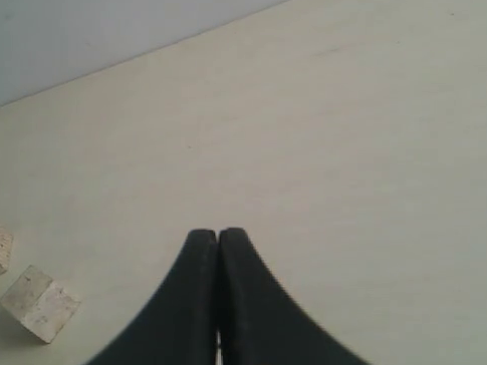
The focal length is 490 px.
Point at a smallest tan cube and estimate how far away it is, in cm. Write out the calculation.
Location: (39, 303)
Opposite edges: (14, 283), (64, 324)
Size in pixels = sqrt((64 - 14)^2 + (324 - 283)^2) = 65 px
True size ≈ 5.2 cm
Depth = focal length * true size / size in pixels = 490 * 5.2 / 65 = 39.2 cm
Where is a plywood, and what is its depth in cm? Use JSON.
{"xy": [349, 122], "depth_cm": 43.2}
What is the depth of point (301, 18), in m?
0.588
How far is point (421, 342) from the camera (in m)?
0.284
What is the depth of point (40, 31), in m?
0.690
